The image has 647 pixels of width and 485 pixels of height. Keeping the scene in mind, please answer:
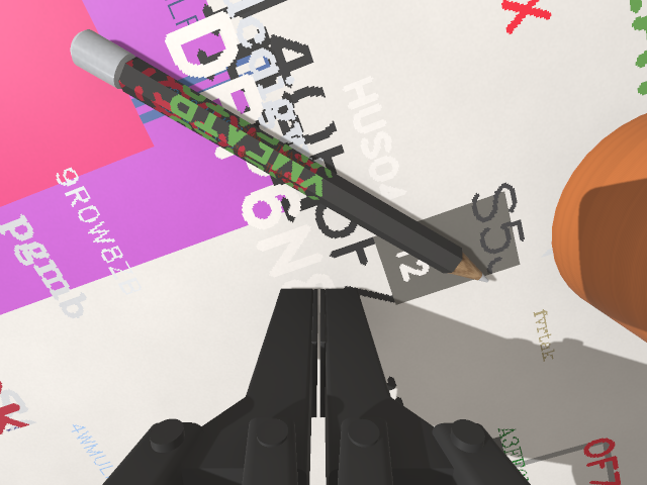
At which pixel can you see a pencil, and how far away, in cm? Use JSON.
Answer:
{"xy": [266, 153], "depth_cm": 8.7}

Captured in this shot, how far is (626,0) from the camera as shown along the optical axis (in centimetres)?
8.5

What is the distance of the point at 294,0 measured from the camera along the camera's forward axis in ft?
0.276

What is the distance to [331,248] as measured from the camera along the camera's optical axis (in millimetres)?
103

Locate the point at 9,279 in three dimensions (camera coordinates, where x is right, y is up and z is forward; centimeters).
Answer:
(-8.8, -1.0, 10.4)

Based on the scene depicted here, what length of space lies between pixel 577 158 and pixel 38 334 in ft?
0.519

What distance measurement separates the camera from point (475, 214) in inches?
3.96

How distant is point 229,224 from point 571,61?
94mm

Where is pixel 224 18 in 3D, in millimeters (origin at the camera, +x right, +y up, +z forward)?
(-23, 51, 85)

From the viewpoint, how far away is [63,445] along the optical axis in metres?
0.123

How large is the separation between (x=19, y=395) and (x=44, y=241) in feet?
0.178

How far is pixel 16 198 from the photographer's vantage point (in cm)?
9.7

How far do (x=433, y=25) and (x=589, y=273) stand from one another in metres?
0.070

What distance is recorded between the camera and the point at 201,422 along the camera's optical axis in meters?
0.121

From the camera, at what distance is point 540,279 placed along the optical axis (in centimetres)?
10.7
